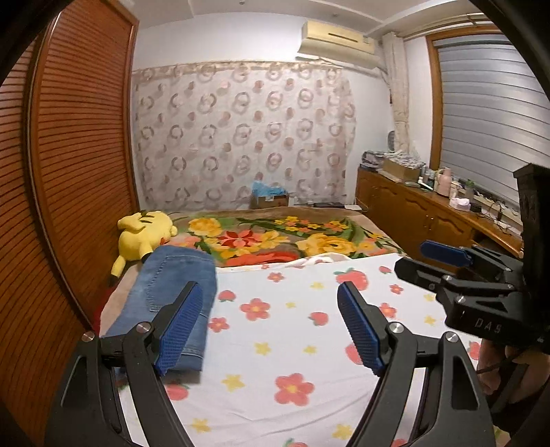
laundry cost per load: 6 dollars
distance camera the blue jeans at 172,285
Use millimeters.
About 333 mm.
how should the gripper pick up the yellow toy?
Close gently around its body and lift slowly, since it looks soft and will squash.
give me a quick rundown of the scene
It's a bedroom with a printed sheet spread over the bed and a pair of jeans and a plush toy lying on the left side. A patterned curtain hangs on the back wall below an air conditioner, with slatted wooden doors on the left and a wooden cabinet on the right. Black gripper arms fill the lower part of the frame.
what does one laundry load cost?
One load costs 6 dollars.
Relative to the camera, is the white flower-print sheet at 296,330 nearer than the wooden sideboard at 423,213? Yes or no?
Yes.
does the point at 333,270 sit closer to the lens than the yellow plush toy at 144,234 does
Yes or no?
Yes.
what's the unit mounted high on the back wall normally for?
It's an air conditioner, used to cool the room.
